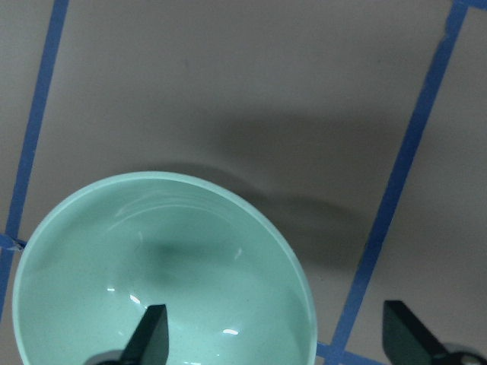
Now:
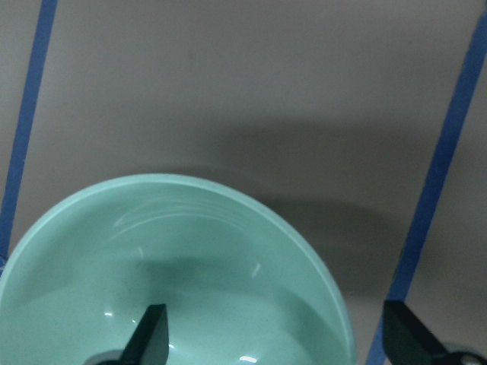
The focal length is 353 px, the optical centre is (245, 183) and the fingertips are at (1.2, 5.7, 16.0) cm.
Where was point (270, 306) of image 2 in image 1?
[250, 288]
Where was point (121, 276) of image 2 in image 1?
[121, 257]
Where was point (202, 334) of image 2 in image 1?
[190, 310]
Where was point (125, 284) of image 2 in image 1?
[125, 264]
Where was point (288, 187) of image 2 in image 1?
[270, 185]
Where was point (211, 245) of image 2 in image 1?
[201, 233]
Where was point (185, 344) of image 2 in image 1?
[176, 318]
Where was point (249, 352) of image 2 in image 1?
[231, 326]
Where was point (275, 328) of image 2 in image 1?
[254, 307]
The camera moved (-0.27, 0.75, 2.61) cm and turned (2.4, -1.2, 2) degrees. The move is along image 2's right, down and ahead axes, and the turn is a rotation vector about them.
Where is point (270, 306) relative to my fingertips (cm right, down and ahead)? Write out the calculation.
Match in image 1: (250, 288)
Lens distortion: small
Corrected for the turn = (250, 288) rotated by (-2.4, 1.2, -2) degrees = (261, 304)
Parallax in x = 261 - 270 = -9 px, too small to triangulate
Estimated depth ≈ 18.6 cm
Right of the camera = (x - centre x) × depth / focal length = (270 - 245) × 18.6 / 353 = 1.3 cm
Down from the camera = (y - centre y) × depth / focal length = (306 - 183) × 18.6 / 353 = 6.5 cm
From the fingertips = (right, down, depth) - fingertips = (1.3, 6.5, 18.6) - (1.2, 5.7, 16.0) = (0.1, 0.8, 2.6) cm
Would the fingertips close on that exact spot? no
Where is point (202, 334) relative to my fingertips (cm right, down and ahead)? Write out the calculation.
Match in image 1: (190, 310)
Lens distortion: small
Corrected for the turn = (190, 310) rotated by (-2.4, 1.2, -2) degrees = (201, 328)
Parallax in y = 328 - 334 = -6 px, too small to triangulate
Estimated depth ≈ 19.4 cm
Right of the camera = (x - centre x) × depth / focal length = (202 - 245) × 19.4 / 353 = -2.4 cm
Down from the camera = (y - centre y) × depth / focal length = (334 - 183) × 19.4 / 353 = 8.3 cm
From the fingertips = (right, down, depth) - fingertips = (-2.4, 8.3, 19.4) - (1.2, 5.7, 16.0) = (-3.6, 2.6, 3.4) cm
Would the fingertips close on that exact spot? no
